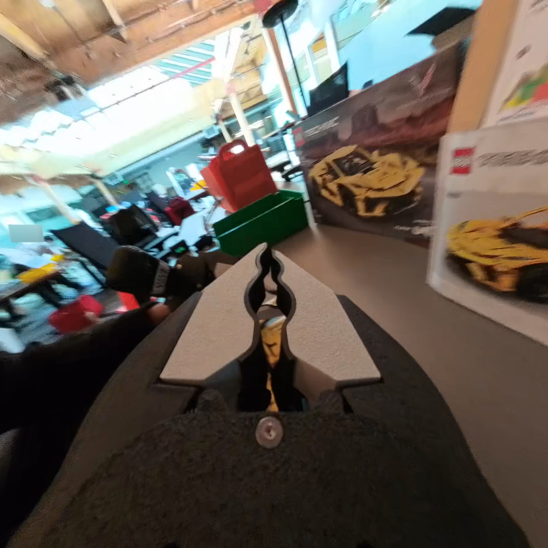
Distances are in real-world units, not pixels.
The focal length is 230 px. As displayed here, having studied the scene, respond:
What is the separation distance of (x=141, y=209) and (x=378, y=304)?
13.750 feet

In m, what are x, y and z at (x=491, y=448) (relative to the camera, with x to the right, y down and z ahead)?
(0.170, 0.136, 0.180)

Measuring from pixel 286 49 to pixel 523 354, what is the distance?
6.439m

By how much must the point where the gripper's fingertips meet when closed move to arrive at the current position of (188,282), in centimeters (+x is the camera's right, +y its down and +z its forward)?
(-10.6, 2.6, 13.3)

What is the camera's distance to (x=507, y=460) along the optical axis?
0.172 meters

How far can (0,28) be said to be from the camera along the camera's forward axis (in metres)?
2.640

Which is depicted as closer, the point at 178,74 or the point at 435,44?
the point at 435,44

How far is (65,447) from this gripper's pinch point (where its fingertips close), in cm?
48.1

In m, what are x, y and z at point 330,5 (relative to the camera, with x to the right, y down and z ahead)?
(1.062, -5.031, 4.309)

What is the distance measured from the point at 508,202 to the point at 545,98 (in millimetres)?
97

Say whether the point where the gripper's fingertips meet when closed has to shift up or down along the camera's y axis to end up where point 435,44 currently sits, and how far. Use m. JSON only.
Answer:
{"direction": "up", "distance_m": 1.281}

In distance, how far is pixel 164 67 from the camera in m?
4.528

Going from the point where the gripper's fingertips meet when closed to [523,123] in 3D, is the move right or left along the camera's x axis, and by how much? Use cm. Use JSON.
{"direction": "right", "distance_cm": 20.6}

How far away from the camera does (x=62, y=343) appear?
16.23 inches

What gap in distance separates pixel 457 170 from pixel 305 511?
32.0 centimetres

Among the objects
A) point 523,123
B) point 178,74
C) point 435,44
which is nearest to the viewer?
point 523,123

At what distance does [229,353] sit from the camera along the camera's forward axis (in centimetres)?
7.1

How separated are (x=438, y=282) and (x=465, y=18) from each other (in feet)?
5.483

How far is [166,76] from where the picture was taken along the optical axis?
4722mm

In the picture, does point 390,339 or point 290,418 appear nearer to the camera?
point 290,418

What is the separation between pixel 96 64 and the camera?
12.373ft

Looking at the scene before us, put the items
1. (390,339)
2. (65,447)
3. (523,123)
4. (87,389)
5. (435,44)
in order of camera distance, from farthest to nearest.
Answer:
1. (435,44)
2. (87,389)
3. (65,447)
4. (523,123)
5. (390,339)

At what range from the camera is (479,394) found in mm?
210

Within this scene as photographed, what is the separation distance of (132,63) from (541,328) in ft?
19.108

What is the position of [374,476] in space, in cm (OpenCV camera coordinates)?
(1.9, 3.8, 4.3)

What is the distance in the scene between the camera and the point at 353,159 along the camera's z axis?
0.461m

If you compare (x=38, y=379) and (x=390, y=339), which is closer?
(x=390, y=339)
